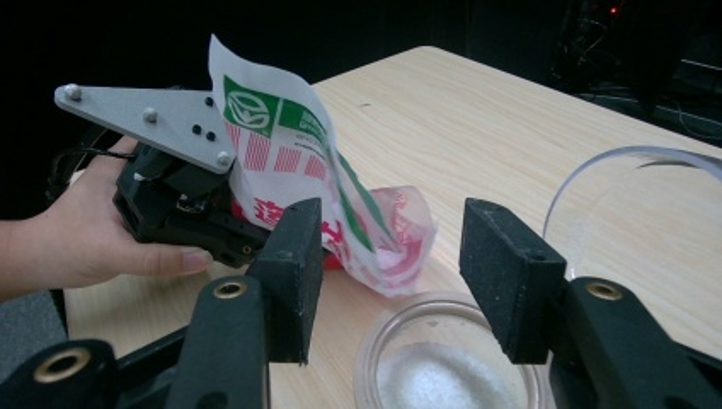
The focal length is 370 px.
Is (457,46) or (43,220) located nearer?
(43,220)

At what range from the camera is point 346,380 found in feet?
0.789

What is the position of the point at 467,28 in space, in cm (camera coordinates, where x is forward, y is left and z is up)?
(152.2, -44.2, 72.7)

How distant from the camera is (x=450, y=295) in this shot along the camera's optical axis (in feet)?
0.574

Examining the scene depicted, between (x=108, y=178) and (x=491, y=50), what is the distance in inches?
64.07

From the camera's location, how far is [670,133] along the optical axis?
0.414 meters

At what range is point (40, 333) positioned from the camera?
1.017 metres

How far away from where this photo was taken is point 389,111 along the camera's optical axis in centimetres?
49.4

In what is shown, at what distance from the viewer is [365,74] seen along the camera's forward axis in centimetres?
58.9

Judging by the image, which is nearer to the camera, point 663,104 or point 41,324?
point 41,324

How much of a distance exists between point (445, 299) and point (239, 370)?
0.451 feet

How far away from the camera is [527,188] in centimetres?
36.4

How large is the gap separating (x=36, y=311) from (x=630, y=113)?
2.190 metres

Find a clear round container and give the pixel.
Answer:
(446, 362)

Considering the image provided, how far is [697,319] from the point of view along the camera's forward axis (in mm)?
254

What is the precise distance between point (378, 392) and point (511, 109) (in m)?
0.424

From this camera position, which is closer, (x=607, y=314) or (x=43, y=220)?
(x=607, y=314)

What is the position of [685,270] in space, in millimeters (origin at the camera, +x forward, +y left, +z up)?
(283, -250, -51)
